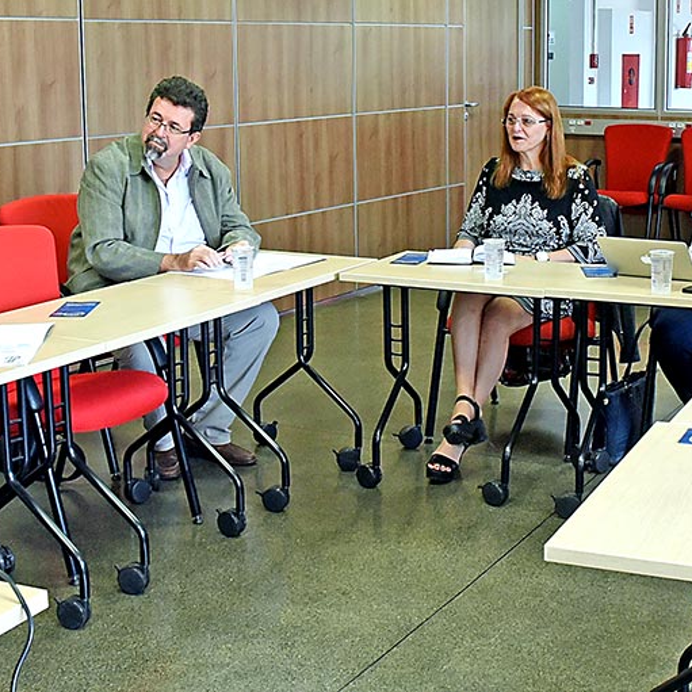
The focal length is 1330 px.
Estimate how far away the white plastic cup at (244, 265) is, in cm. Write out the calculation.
Edge pixels: (242, 242), (242, 289)
Actual span ≈ 15.4 cm
Apparent span = 289 − 242 = 47 px
Depth = focal length × actual span / apparent span = 1330 × 15.4 / 47 = 435.8 cm
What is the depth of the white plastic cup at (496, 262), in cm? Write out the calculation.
Edge pixels: (495, 238), (496, 281)
Actual span ≈ 14.7 cm
Apparent span = √((496 − 495)² + (281 − 238)²) = 43 px
Depth = focal length × actual span / apparent span = 1330 × 14.7 / 43 = 454.7 cm
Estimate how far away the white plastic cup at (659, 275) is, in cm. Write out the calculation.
Edge pixels: (661, 249), (658, 294)
Actual span ≈ 14.8 cm
Apparent span = √((661 − 658)² + (294 − 249)²) = 45 px
Depth = focal length × actual span / apparent span = 1330 × 14.8 / 45 = 437.4 cm
